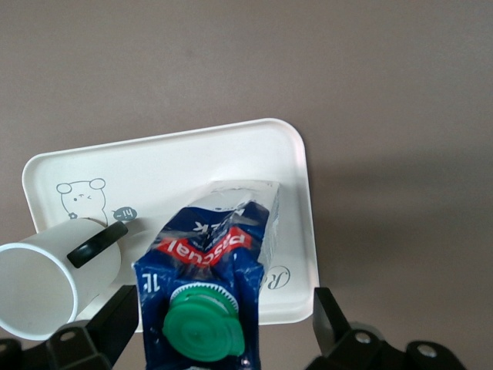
Would a sideways shift to the camera's left take the gripper away from or toward the cup located at column 41, row 301? Toward.
Placing a thin print of this photo face up on a lightbox and looking down, which side would the cup located at column 41, row 301 appear on: left or right? Left.
